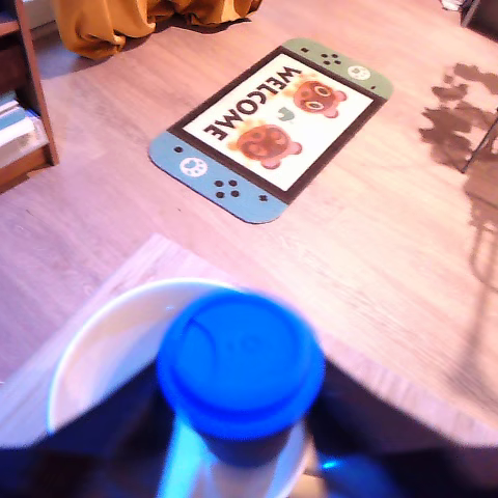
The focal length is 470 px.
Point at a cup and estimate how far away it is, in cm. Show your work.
Location: (240, 362)
Opposite edges: (169, 328), (303, 416)
Size in pixels = √((303 − 169)² + (416 − 328)²) = 160 px
Physical size ≈ 3.4 cm
Distance from the camera = focal length × physical size / size in pixels = 470 × 3.4 / 160 = 10.0 cm
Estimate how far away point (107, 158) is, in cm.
133.6
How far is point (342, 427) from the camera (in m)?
0.087
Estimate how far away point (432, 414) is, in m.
0.230
